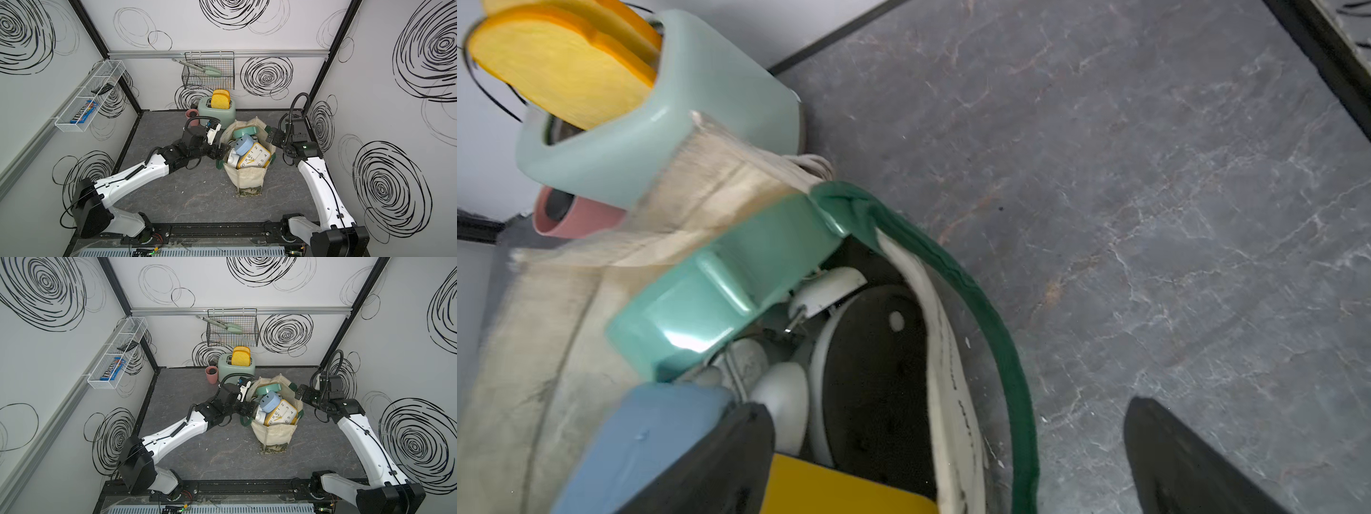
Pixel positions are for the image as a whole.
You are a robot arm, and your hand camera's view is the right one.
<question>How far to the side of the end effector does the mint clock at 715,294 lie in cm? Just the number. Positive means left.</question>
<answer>10.4</answer>
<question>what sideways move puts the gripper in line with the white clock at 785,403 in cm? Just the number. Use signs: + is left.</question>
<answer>7.6</answer>
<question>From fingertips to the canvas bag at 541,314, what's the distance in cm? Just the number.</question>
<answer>23.0</answer>
